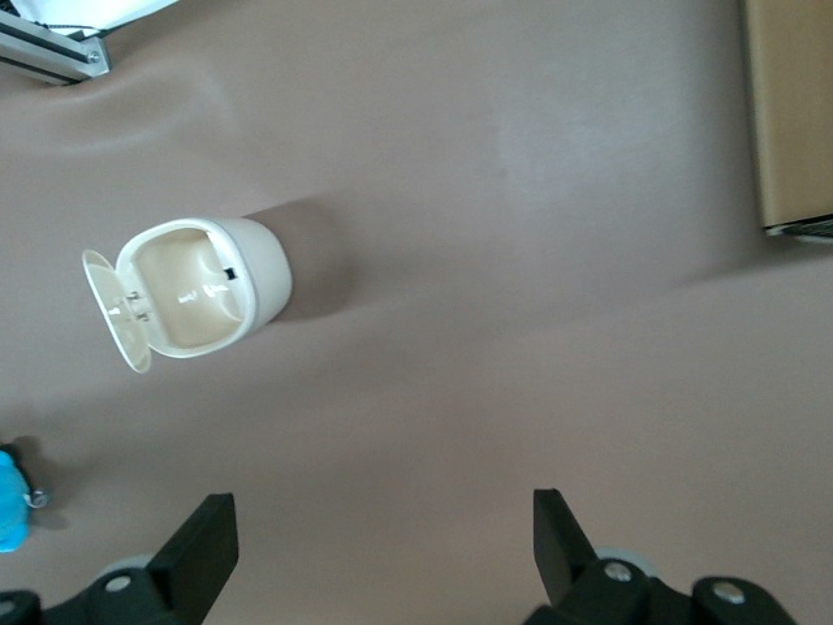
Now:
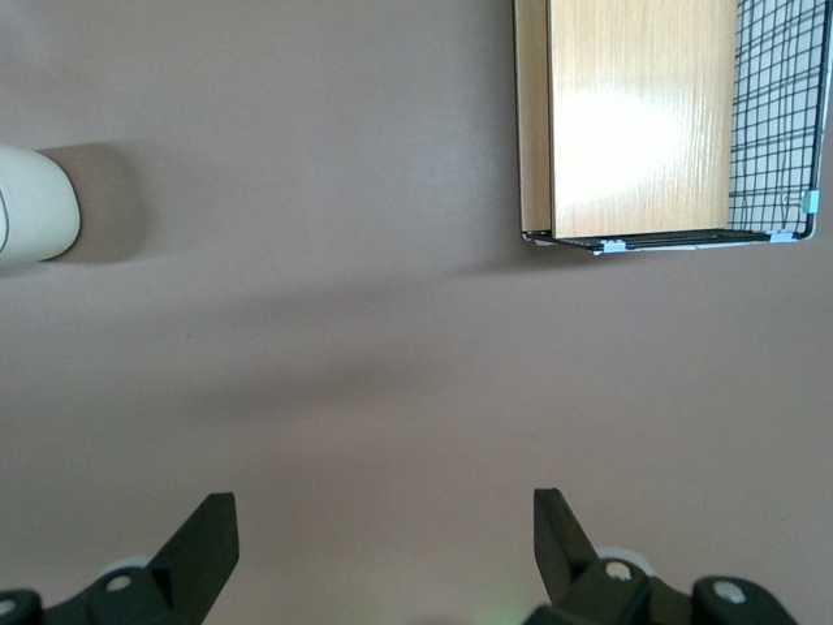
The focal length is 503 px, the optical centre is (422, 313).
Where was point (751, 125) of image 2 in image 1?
out of view
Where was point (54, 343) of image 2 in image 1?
[276, 400]
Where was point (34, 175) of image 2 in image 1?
[260, 243]
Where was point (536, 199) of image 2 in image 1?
[784, 187]
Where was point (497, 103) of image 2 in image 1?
[725, 86]
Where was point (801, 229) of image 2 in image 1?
out of view
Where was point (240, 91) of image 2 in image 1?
[439, 123]
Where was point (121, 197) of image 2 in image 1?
[328, 249]
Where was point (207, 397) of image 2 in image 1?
[430, 438]
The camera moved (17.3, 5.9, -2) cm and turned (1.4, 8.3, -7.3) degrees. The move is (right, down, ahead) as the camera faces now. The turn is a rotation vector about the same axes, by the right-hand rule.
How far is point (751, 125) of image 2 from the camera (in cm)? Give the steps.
In image 1: out of view, so can't triangulate
Depth ≈ 41.8 cm
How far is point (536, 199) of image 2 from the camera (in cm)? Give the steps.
In image 1: (784, 187)
Lens distortion: small
Without the rotation = (784, 187) rotated by (-1.4, -8.3, 7.3) degrees = (693, 249)
Disparity in x = 693 - 536 = 157 px
Pixels from centre = 693 - 422 = 271 px
Depth = (focal length · move right - pixels from centre · move ahead) / disparity = (503 · 17.3 - 271 · (-2)) / 157 = (8701.9 - (-542)) / 157 = 9243.9 / 157 = 58.9 cm
